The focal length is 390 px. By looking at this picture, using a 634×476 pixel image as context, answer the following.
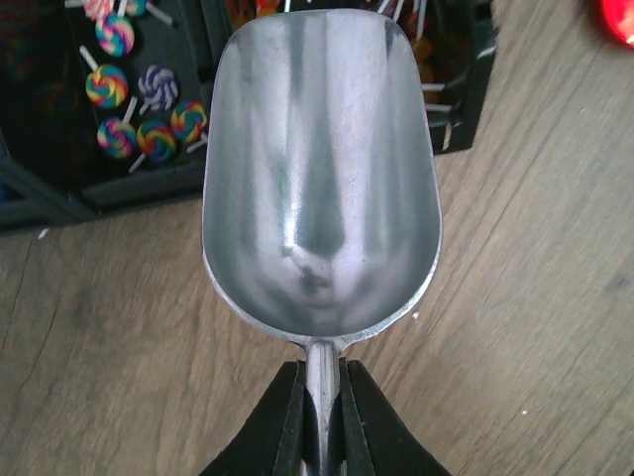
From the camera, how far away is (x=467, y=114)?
195 mm

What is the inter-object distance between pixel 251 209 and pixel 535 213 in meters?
0.213

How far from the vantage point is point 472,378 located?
277mm

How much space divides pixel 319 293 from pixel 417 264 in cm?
2.6

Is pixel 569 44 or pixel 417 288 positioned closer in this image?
pixel 417 288

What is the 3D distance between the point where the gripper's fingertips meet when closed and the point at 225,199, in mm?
53

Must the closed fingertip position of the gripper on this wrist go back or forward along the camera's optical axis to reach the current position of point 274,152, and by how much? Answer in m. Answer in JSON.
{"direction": "forward", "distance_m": 0.019}

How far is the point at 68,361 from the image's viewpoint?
0.999 ft

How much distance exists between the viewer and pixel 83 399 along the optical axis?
0.310 m

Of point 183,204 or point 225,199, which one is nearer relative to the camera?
point 225,199

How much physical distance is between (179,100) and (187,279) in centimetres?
12.3

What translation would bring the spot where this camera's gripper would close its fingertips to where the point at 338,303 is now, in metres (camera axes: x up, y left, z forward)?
(0.019, -0.004, 0.003)

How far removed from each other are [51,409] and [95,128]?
23.2 centimetres

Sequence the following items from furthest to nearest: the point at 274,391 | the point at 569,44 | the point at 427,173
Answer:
the point at 569,44
the point at 427,173
the point at 274,391

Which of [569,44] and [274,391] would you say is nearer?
[274,391]

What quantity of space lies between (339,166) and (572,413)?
0.280 m

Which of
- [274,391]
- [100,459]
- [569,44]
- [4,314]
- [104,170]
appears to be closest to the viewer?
[274,391]

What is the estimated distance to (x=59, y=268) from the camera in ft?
0.946

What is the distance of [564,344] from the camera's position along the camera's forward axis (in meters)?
0.265

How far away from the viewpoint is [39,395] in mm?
313

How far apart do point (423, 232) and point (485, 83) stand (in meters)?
0.121

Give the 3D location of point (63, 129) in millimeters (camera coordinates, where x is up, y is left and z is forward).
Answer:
(68, 157, 234)

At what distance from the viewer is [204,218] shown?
0.097 m

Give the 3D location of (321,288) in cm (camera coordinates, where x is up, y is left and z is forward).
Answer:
(-1.2, 0.0, 10.2)

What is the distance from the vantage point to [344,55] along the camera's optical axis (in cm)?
12.1

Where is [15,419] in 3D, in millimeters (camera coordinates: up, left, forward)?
(-149, 255, 321)

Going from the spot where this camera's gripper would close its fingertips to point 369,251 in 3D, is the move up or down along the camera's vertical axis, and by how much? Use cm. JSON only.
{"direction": "up", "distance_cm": 3.2}
